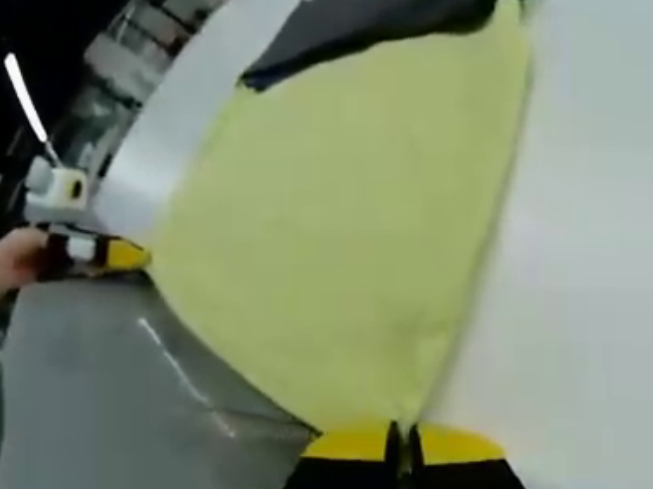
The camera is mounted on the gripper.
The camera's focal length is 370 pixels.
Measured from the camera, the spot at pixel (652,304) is 7 cm away.
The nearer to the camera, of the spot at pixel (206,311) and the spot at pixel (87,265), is the spot at pixel (206,311).
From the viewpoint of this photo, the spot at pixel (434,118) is 16 cm away.
